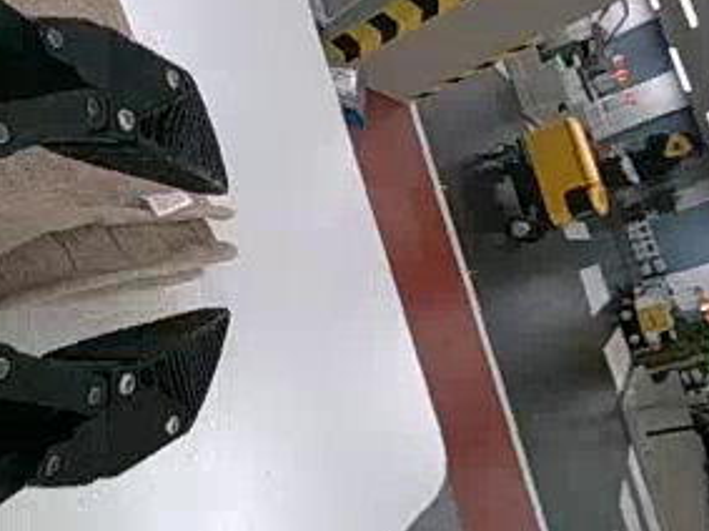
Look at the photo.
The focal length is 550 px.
What's the range from the camera to the point at (399, 154), in meters? Round it. Use a full sentence. The point at (399, 154) has a depth from the camera of 2.8 meters.
The point at (349, 28) or the point at (542, 221): which one is farther away from the camera? Use a full sentence. Comparing how far the point at (349, 28) and the point at (542, 221) are from the camera, the farther is the point at (542, 221).
distance from camera to the point at (256, 179), in meters? Round it. Use a full sentence. Seen from the camera, the point at (256, 179) lies at a depth of 0.4 meters.
How far into the scene is the point at (477, 472), counting from the camera, in meters? Round it. Tell me briefly. The depth at the point at (477, 472) is 2.5 meters.
What's the depth to the point at (692, 346), in meters? Round it. Use a full sentence. The distance between the camera and the point at (692, 346) comes out to 7.6 meters.
How far away from the viewer does the point at (462, 379) sit, in meters? Round it. Tell me briefly. The point at (462, 379) is at a depth of 2.6 meters.
dist the point at (542, 221) to the point at (399, 154), in meters? Round it. Use a full sentence. distance from the point at (542, 221) to the point at (399, 154) is roughly 1.7 meters
How far is it from the point at (256, 179) over to the point at (462, 379), in meters? Round it. Use a full sentence. The distance separating the point at (256, 179) and the point at (462, 379) is roughly 2.4 meters.
